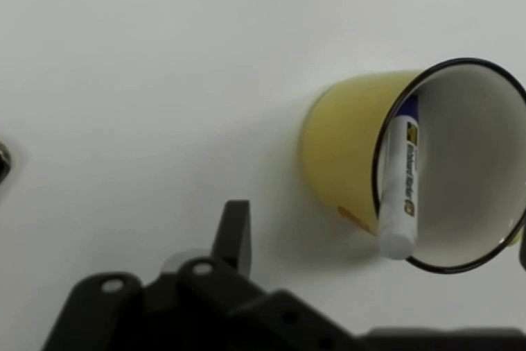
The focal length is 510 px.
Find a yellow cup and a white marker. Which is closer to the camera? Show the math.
Yellow cup: at (477, 117), depth ≈ 26.0 cm
White marker: at (398, 211), depth ≈ 19.3 cm
Depths: 19.3 < 26.0
Closer to the camera: white marker
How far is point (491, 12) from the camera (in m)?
0.326
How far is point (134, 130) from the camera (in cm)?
24.8
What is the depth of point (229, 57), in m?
0.261
